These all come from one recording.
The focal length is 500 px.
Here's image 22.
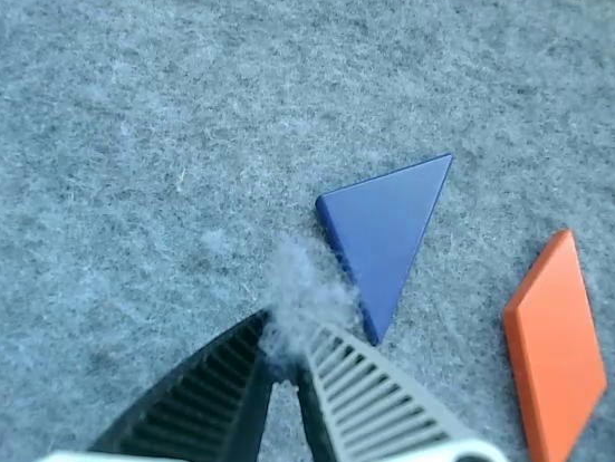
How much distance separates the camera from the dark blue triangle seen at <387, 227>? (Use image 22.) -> 14.6 centimeters.
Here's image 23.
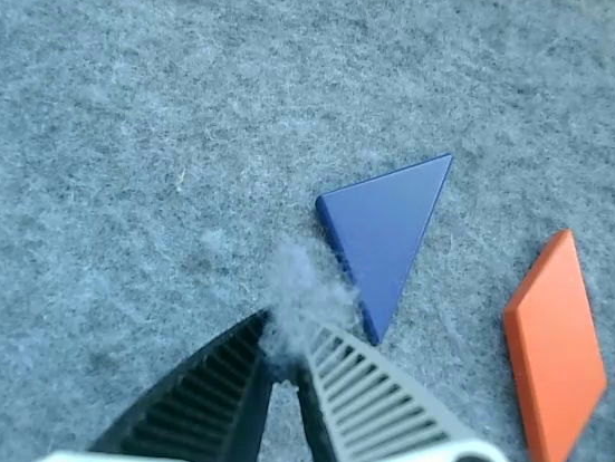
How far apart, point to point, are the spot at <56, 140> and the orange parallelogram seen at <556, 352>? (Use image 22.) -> 15.6 centimeters.
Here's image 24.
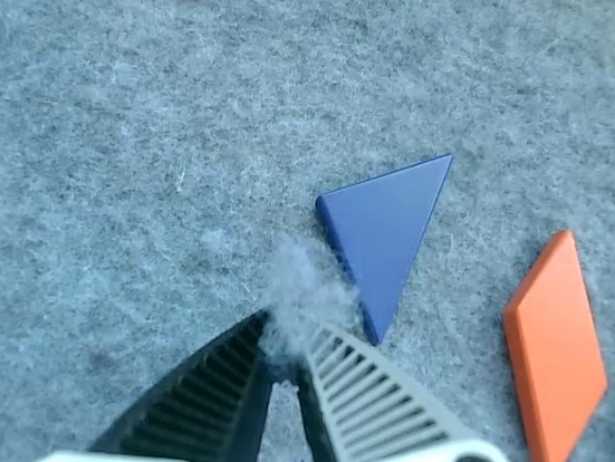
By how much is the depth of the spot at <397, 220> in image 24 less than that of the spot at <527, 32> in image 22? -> 3.3 centimeters.
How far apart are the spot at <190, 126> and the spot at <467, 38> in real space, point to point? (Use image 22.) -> 10.0 centimeters.
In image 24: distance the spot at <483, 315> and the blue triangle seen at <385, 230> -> 4.0 centimeters.
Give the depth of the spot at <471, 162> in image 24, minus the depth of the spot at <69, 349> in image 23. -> 2.8 centimeters.
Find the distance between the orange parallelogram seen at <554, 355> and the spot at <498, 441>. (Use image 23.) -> 2.9 centimeters.
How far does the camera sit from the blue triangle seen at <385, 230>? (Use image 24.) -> 14.5 centimeters.
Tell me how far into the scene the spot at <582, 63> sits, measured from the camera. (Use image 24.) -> 17.9 centimeters.
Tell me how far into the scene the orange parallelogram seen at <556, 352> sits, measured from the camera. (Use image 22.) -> 14.3 centimeters.
